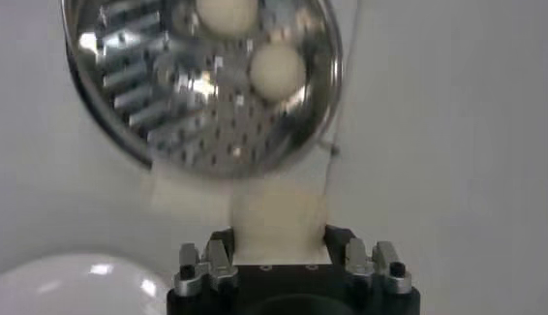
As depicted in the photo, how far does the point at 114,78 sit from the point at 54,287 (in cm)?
27.9

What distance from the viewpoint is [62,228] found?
414 millimetres

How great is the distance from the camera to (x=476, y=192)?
39.4 centimetres

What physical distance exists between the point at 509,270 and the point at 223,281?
0.337 metres

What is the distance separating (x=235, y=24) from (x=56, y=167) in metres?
0.302

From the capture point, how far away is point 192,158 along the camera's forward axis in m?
0.362

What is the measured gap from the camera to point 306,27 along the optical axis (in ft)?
1.340

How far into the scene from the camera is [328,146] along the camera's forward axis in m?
0.646

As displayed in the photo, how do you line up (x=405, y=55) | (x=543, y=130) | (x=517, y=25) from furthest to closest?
1. (x=405, y=55)
2. (x=517, y=25)
3. (x=543, y=130)

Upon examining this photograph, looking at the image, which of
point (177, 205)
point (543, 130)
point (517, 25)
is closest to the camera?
point (177, 205)

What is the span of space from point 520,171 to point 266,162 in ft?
0.941

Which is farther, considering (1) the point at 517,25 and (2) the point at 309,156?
(2) the point at 309,156

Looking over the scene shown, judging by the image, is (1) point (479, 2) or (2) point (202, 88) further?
(1) point (479, 2)

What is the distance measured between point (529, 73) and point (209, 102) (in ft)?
1.304

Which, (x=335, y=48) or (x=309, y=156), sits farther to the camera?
(x=309, y=156)

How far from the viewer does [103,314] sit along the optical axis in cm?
41.9

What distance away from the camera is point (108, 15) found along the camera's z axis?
0.332 m

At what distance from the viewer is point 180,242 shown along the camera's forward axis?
1.600ft

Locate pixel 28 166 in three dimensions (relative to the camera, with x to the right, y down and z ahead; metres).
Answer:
(-0.319, 0.011, 0.403)

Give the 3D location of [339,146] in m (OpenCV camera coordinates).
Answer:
(0.133, -0.022, 0.656)

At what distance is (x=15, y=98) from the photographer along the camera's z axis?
404 mm

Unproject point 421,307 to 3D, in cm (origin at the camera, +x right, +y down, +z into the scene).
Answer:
(18.7, 19.0, 40.2)

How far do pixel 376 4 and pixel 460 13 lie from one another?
222 mm
